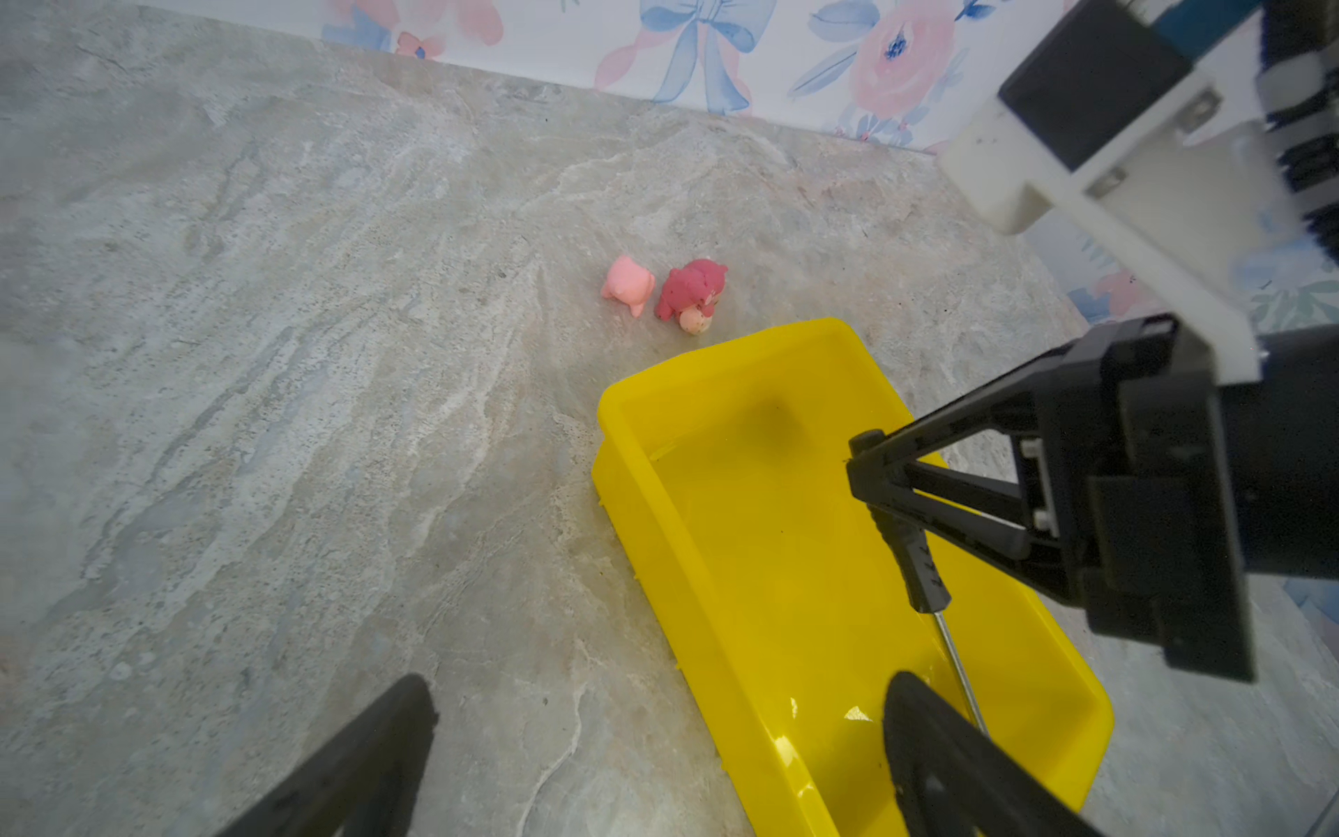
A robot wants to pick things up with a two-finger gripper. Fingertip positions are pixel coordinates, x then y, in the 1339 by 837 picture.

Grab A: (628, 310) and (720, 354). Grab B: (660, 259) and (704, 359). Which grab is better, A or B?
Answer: B

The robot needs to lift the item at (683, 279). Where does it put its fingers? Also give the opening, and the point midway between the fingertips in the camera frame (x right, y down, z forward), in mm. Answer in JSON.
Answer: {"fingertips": [[642, 280], [728, 326]], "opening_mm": 72, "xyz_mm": [19, -85, 352]}

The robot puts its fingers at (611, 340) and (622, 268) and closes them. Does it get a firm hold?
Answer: Yes

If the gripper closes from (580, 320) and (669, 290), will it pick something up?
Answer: No

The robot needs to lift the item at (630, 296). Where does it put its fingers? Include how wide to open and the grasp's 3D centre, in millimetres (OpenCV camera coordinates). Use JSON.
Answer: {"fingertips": [[593, 278], [651, 324]], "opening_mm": 52, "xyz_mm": [-27, -82, 333]}

